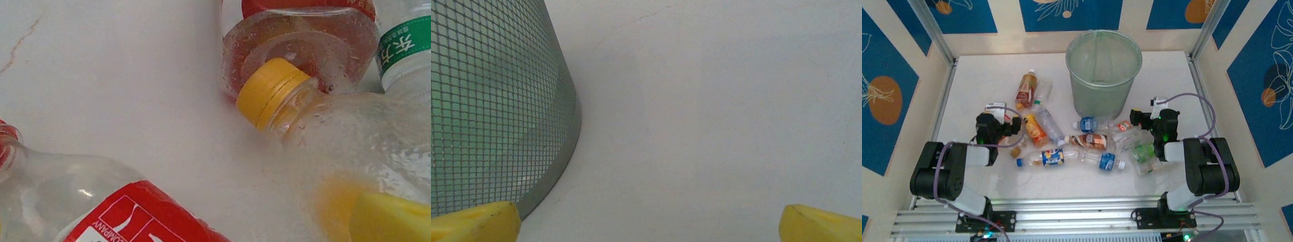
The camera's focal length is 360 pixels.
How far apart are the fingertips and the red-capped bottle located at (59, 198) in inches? 3 inches
